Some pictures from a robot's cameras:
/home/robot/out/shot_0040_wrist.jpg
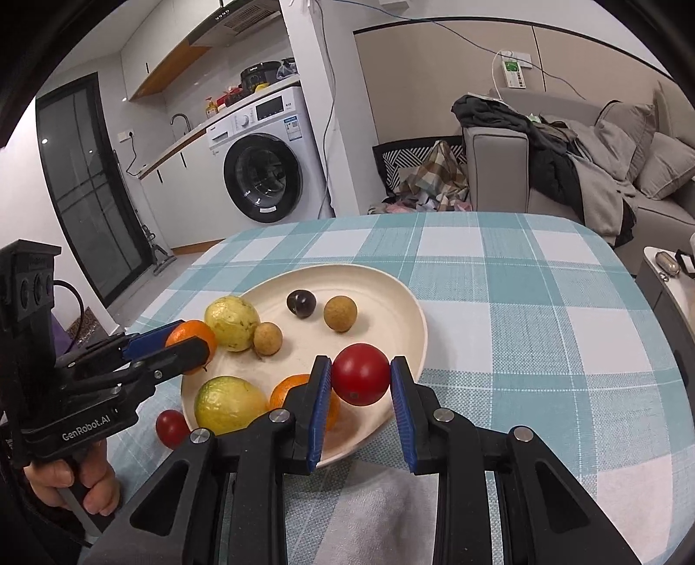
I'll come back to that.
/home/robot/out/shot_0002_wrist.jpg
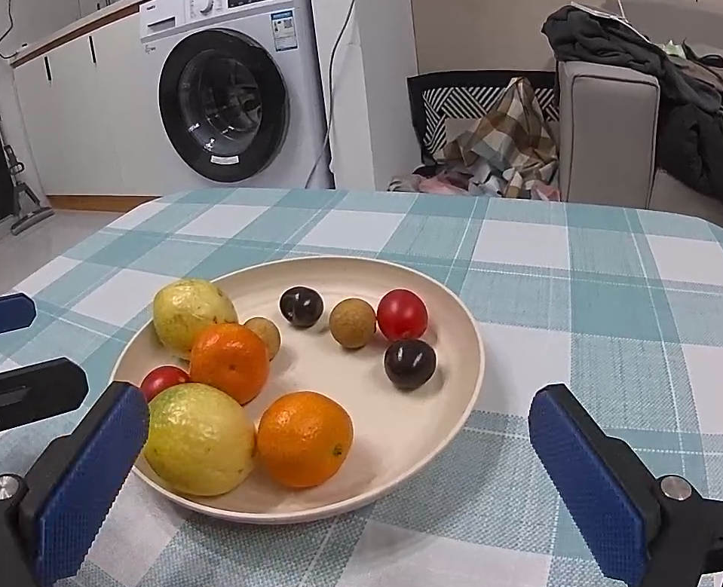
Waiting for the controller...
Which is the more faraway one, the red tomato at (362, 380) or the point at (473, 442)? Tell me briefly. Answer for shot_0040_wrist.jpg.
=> The red tomato at (362, 380) is further.
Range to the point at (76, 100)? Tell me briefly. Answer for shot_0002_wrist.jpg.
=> About 157.9 cm from the camera.
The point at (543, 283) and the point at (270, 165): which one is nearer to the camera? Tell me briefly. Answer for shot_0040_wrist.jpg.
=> The point at (543, 283) is in front.
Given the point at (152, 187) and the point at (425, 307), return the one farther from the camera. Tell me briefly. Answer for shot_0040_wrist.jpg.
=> The point at (152, 187) is deeper.
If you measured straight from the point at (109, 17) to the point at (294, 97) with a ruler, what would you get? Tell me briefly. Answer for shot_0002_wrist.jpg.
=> Roughly 90.5 cm in a straight line.
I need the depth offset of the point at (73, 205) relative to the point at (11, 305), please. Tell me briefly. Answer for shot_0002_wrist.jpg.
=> About 176.8 cm further away.
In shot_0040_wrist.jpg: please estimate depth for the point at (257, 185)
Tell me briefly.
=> Roughly 129.3 cm.
